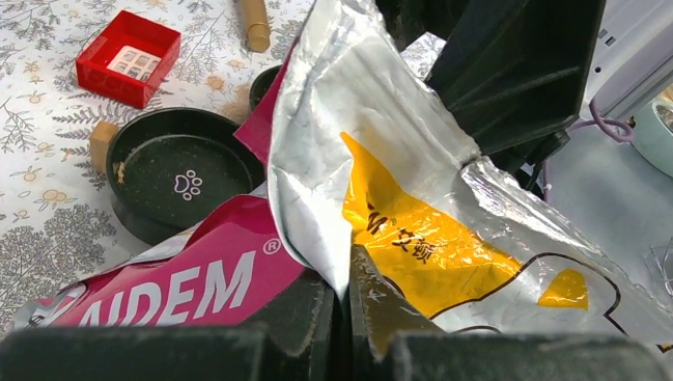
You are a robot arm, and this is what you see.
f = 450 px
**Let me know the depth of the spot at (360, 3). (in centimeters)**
11.7

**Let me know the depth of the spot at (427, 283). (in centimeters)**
15.7

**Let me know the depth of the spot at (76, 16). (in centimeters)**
49.9

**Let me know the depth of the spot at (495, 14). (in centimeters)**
11.8

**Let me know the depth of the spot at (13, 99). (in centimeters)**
41.3

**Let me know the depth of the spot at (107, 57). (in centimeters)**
46.6

